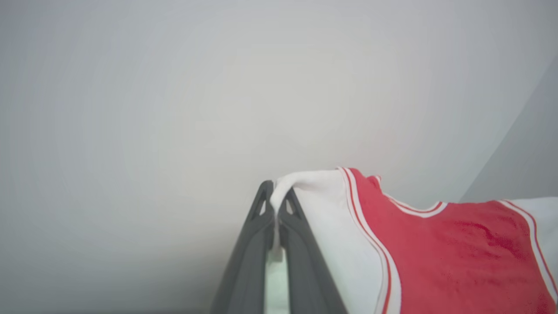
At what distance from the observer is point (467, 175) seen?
414 mm

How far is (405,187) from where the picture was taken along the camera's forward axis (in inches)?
15.70

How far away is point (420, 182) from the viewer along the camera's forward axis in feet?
1.327

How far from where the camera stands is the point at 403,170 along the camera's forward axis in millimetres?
398

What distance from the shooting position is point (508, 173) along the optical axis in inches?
15.63

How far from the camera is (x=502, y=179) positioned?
0.402 m

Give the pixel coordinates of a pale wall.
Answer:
(174, 87)

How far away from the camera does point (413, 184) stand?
1.316ft

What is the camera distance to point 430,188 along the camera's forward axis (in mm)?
406
